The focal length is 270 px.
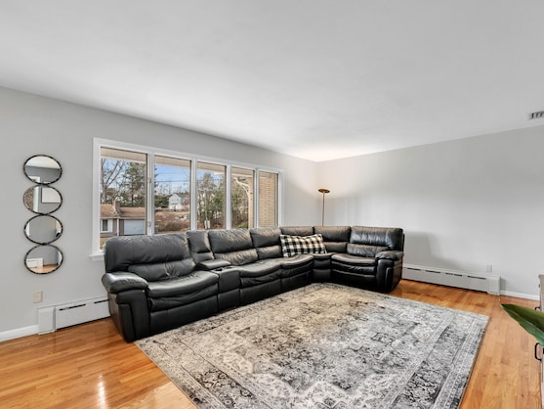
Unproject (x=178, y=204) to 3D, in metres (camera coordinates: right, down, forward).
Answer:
(-1.40, -0.01, 4.06)

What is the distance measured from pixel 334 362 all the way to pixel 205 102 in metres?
2.87

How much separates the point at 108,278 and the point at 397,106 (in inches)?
142

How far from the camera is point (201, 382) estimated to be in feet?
6.40

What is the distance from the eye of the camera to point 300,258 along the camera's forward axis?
4330mm

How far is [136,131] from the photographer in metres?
3.60

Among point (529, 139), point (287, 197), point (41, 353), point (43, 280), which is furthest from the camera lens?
point (287, 197)

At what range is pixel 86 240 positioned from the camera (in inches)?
126

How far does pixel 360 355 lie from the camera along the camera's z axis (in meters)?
2.24

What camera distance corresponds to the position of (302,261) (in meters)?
4.26

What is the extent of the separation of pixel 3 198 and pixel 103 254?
106cm

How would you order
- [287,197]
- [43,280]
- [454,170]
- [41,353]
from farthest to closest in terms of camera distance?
[287,197] → [454,170] → [43,280] → [41,353]

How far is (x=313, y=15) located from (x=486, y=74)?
1742 millimetres

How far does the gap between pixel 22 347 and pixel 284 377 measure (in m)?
2.47

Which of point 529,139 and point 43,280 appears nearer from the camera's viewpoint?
point 43,280

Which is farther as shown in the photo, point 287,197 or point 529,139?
point 287,197

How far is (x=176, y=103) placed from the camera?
3079mm

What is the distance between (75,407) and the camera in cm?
175

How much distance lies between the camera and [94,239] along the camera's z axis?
3.26 meters

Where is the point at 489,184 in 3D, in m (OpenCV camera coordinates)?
(3.38, -0.31, 4.01)

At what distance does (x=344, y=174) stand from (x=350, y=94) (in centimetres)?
326

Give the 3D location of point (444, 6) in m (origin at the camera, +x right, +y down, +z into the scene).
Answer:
(1.03, -1.18, 1.54)

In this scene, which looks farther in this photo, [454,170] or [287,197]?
[287,197]
